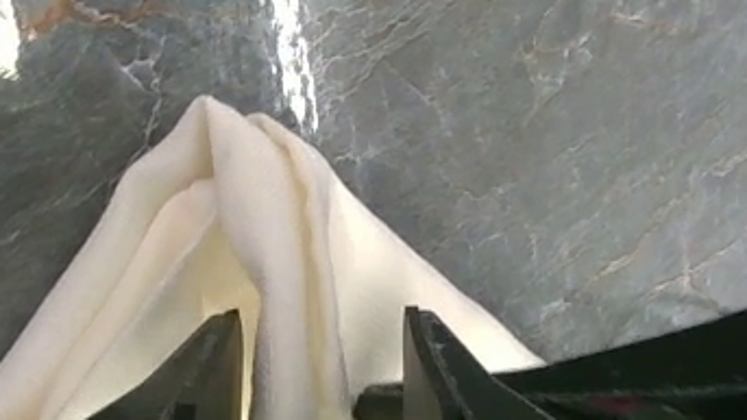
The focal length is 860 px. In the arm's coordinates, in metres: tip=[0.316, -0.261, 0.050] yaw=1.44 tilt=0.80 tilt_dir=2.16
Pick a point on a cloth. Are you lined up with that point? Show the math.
Cloth: at (234, 214)
Where the gripper would land, going straight down: (278, 302)
Error right in the picture ≈ -0.003 m
Error up in the picture ≈ 0.015 m
Picture right, in the arm's axes = (cos(yaw), sin(yaw)) = (cos(1.44), sin(1.44)) = (0.130, 0.991)
Picture up, in the arm's axes = (-sin(yaw), cos(yaw)) = (-0.991, 0.130)
Move = error right * picture right + error up * picture up = -0.003 * (0.130, 0.991) + 0.015 * (-0.991, 0.130) = (-0.015, -0.001) m
Target = tip + move = (0.316, -0.261) + (-0.015, -0.001) = (0.301, -0.262) m
Length of the move = sqrt((-0.015)^2 + (-0.001)^2) = 0.015 m
Lined up (within 0.02 m)? 0.015 < 0.02, so yes
